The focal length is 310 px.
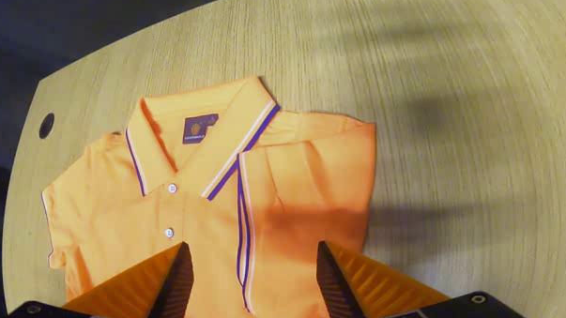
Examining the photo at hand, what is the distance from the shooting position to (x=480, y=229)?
0.170 metres

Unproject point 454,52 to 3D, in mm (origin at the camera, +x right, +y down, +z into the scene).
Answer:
(144, -92, 205)

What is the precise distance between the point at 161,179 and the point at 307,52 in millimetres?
188

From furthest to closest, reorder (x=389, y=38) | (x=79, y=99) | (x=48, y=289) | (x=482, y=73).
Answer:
(x=79, y=99) > (x=48, y=289) > (x=389, y=38) > (x=482, y=73)

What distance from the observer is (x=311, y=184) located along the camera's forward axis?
21.3 centimetres

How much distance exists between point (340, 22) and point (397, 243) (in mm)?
218

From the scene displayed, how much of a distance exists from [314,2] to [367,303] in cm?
29.3

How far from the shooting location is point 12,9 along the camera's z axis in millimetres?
243

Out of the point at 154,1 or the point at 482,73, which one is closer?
the point at 482,73

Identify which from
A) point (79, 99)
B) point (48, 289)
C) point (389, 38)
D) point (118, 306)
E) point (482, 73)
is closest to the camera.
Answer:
point (118, 306)

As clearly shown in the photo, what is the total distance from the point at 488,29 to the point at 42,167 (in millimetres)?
602

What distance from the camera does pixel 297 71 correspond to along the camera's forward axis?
255 millimetres

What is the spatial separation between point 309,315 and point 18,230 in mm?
497

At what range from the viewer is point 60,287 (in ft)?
0.942

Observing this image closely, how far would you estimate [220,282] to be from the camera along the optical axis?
0.717ft

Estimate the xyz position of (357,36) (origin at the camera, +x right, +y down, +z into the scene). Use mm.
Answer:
(69, -120, 242)

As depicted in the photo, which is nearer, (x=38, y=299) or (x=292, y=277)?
(x=292, y=277)

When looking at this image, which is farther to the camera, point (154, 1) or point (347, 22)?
point (154, 1)

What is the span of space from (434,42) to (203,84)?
226 millimetres

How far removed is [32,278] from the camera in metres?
0.316

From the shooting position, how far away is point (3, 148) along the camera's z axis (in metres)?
0.489

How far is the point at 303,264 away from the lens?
20.1cm

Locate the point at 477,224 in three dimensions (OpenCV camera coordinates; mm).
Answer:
(133, 54, 172)
